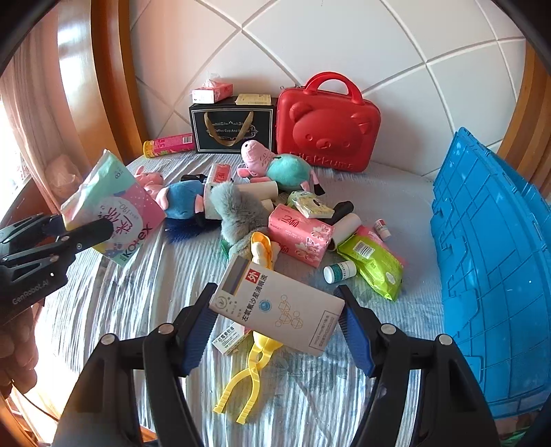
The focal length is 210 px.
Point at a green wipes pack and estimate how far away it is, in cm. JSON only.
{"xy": [375, 265], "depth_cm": 38.4}
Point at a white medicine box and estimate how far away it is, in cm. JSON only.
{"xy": [279, 305], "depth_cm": 9.4}
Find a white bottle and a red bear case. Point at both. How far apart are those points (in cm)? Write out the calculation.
White bottle: at (339, 271), depth: about 38.8 cm
Red bear case: at (327, 127), depth: about 51.2 cm
Gap across the image: about 35.9 cm
Depth gap = 51.2 - 38.8 = 12.4 cm
Distance = sqrt(gap across the image^2 + depth gap^2) = sqrt(35.9^2 + 12.4^2) = 38.0 cm
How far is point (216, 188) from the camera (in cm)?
36.6
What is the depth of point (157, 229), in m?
0.470
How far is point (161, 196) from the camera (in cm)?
40.9
